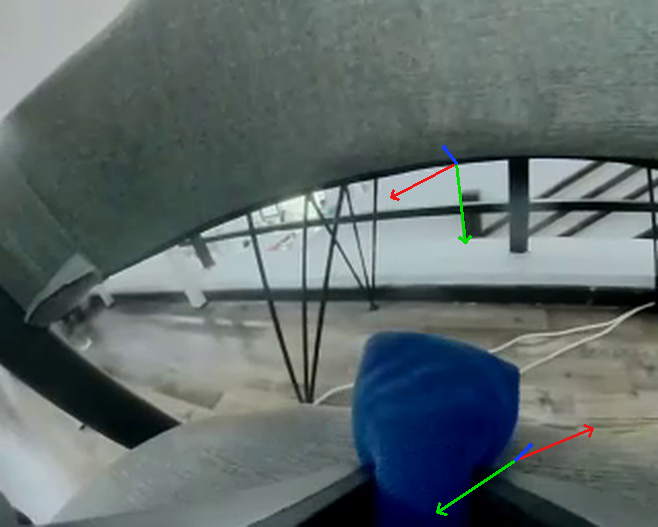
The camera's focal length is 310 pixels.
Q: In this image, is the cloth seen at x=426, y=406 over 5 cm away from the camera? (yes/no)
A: Yes
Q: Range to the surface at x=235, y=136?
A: That's 17.7 cm.
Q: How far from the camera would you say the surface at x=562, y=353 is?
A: The surface at x=562, y=353 sits about 56.4 cm away.
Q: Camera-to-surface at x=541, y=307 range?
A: Roughly 71.3 cm from the viewpoint.
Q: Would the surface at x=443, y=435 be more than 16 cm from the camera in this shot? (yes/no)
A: No
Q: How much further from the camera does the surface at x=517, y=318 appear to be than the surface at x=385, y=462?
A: About 63.4 cm further away.
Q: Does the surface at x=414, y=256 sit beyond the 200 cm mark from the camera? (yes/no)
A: No
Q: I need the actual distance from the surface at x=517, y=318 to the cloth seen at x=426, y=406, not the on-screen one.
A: approx 78.4 cm
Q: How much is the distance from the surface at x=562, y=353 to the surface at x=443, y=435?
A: They're about 70.5 cm apart.
